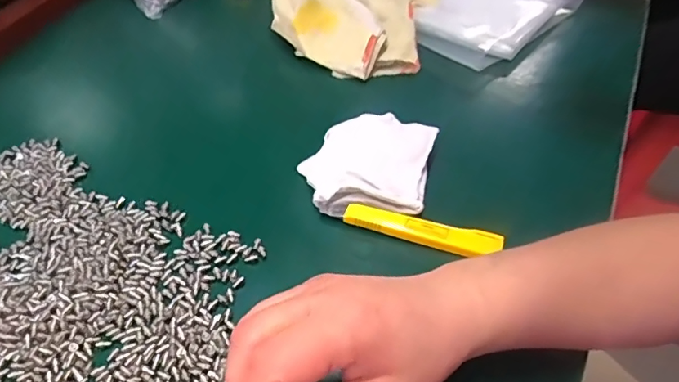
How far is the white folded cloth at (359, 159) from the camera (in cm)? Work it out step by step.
Opposite edges: (297, 166), (428, 165)
Actual size: about 10.7 cm
Apparent size = sqrt((428 - 297)^2 + (166 - 165)^2) = 131 px
Focal length: about 500 px
Distance = focal length * actual size / apparent size = 500 * 10.7 / 131 = 40.8 cm
